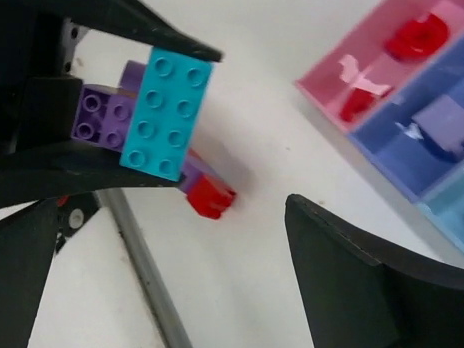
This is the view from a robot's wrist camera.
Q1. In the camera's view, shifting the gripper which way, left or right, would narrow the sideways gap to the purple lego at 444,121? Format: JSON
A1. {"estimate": "right"}

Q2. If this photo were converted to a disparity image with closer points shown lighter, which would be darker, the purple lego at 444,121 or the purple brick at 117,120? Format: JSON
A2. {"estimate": "the purple lego"}

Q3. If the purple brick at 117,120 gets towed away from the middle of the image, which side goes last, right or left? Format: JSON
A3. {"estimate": "right"}

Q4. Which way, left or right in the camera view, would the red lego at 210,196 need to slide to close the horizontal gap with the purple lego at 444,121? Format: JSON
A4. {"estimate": "right"}

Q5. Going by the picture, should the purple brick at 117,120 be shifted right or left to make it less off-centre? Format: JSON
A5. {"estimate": "right"}

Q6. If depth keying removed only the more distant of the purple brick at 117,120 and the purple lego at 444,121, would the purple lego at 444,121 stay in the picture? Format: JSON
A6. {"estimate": "no"}

